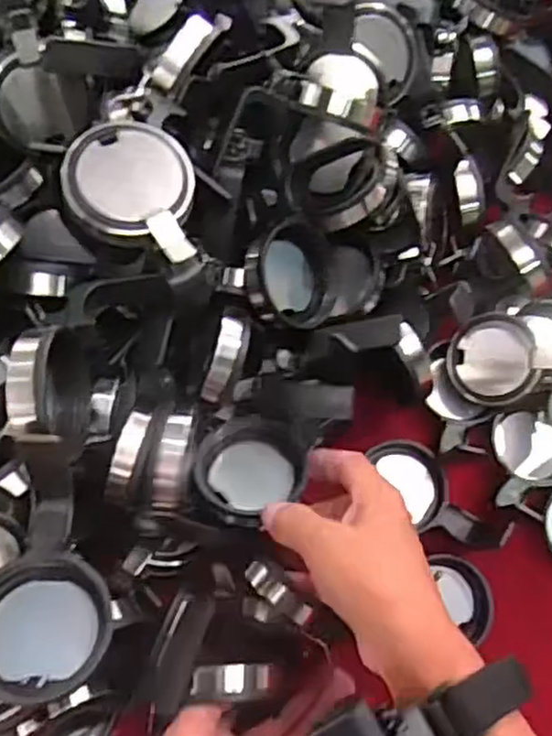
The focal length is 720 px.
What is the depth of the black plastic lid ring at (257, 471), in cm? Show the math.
Opposite edges: (193, 471), (305, 471)
True size ≈ 7.3 cm
Size in pixels = 305 - 193 = 112 px
Depth = focal length · true size / size in pixels = 720 · 7.3 / 112 = 46.9 cm
